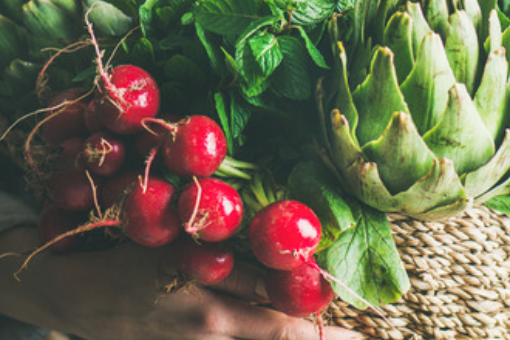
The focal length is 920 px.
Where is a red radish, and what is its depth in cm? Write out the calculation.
Location: (285, 234)
Opposite edges: (252, 252), (319, 218)
Span in the image = √((319 - 252)² + (252 - 218)²) = 75 px
Actual span ≈ 3.8 cm
Distance = focal length · actual span / span in the image = 920 · 3.8 / 75 = 46.6 cm
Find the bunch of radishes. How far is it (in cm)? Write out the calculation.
Location: (167, 189)
Opposite edges: (44, 115), (334, 294)
Span in the image = √((334 - 44)² + (294 - 115)²) = 341 px
Actual span ≈ 18.4 cm
Distance = focal length · actual span / span in the image = 920 · 18.4 / 341 = 49.6 cm
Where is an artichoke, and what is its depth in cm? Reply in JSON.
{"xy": [430, 96], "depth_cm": 49.3}
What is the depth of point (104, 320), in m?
0.582
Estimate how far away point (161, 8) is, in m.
0.543
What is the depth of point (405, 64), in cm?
49.9
